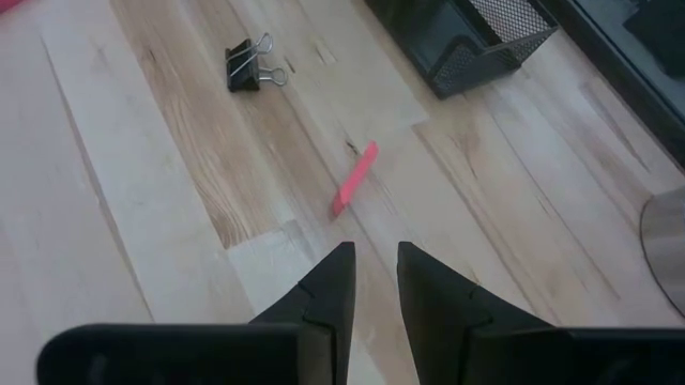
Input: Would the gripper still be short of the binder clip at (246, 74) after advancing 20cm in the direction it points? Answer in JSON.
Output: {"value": false}
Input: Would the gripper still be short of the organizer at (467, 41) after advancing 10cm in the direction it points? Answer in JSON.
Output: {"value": true}
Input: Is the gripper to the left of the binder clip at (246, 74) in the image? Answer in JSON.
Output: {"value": false}
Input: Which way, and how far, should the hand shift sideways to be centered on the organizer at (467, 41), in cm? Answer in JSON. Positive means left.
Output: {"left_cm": -7.5}
